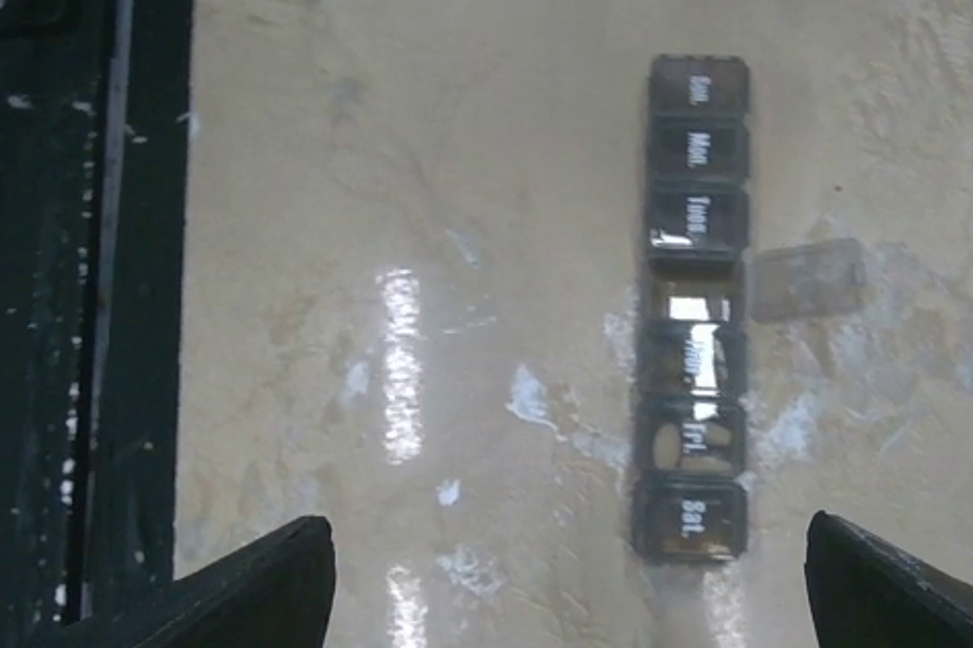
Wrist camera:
What's the grey pill-organiser strip at (690, 433)'s width?
3.9 cm
